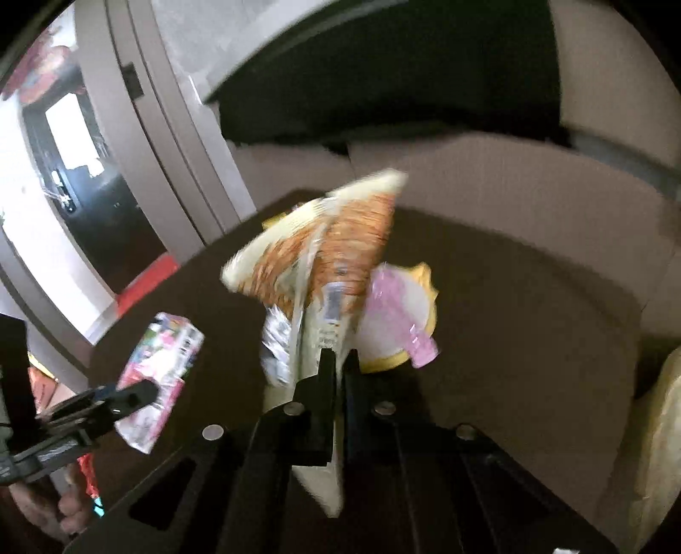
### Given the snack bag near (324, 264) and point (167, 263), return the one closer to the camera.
the snack bag near (324, 264)

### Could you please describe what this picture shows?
A black gripper holds a cream and orange-brown packet above a dark brown table bearing other colourful packaged items, with another gripper at the left and a doorway in the background.

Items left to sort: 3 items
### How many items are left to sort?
3 items

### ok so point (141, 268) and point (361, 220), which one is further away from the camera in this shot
point (141, 268)

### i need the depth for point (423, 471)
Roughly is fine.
approximately 5 centimeters

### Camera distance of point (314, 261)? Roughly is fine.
approximately 13 centimeters

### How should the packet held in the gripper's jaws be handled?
It should be held gently but securely, as its thin wrapping could crush or tear.

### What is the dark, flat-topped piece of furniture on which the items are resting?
It appears to be a dark brown table.

